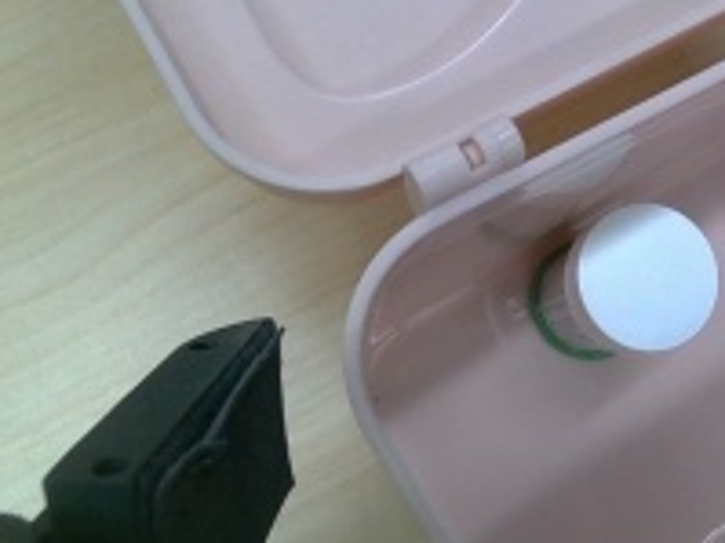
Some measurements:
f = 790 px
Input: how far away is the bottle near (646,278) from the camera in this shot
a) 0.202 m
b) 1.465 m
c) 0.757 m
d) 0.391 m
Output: a
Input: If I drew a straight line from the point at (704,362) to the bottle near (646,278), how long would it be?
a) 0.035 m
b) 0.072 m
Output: b
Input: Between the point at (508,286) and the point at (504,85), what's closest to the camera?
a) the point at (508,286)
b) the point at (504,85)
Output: b
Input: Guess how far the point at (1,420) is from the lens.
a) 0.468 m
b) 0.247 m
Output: b
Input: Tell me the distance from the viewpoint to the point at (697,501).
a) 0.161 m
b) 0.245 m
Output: b
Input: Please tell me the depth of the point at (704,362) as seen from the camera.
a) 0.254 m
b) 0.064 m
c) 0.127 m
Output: a
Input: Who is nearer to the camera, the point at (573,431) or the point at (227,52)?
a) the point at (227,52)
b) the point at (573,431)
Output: a
